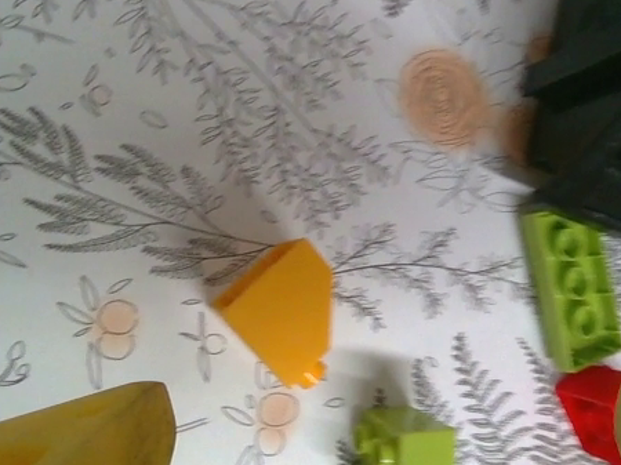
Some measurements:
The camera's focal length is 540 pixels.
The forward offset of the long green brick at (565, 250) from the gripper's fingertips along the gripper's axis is 5 in.
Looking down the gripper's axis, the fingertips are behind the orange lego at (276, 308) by 2 in.
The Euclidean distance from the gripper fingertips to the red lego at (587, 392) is 6 in.
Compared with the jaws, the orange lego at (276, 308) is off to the left.
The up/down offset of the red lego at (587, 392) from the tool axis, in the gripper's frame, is 3 in down.
